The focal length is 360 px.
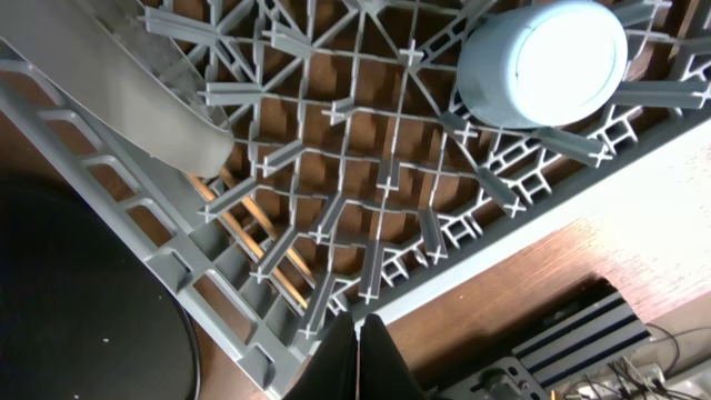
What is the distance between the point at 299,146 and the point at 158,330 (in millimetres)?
268

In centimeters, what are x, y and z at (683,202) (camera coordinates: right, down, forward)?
(26.4, 0.3, 28.4)

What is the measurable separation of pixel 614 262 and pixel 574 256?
3.4 centimetres

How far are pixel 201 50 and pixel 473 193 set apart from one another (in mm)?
247

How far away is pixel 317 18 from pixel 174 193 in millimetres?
177

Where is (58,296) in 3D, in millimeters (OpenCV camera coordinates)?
(-323, 107, 392)

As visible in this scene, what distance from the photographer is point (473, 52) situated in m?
0.229

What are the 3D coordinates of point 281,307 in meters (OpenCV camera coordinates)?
(-0.064, 0.098, 0.327)

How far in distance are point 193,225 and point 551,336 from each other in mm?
322

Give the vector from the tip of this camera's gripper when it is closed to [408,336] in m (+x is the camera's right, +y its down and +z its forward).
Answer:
(0.055, 0.100, 0.257)

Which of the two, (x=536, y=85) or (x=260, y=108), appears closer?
(x=536, y=85)

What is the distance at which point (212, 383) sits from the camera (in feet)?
1.323

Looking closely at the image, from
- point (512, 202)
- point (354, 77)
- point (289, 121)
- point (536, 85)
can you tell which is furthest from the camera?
point (289, 121)

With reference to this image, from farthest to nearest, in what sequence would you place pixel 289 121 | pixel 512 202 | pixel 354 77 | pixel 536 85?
pixel 289 121
pixel 354 77
pixel 512 202
pixel 536 85

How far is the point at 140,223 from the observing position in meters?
0.351

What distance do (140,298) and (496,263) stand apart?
355 mm

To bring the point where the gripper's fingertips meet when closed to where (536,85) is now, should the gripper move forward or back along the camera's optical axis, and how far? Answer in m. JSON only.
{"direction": "forward", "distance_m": 0.098}

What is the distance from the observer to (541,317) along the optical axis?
0.329m

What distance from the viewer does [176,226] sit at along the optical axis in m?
0.273

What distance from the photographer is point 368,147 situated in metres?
0.301

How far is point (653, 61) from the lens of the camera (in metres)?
0.251

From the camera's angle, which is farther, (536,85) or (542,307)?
(542,307)

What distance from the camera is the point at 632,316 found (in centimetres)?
30.5

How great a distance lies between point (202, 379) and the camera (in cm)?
40.3

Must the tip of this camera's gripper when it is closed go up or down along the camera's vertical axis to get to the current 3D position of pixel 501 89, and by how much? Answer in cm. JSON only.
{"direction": "up", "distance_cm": 9.6}

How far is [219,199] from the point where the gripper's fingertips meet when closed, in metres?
0.195

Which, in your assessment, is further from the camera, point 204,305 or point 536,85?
point 204,305
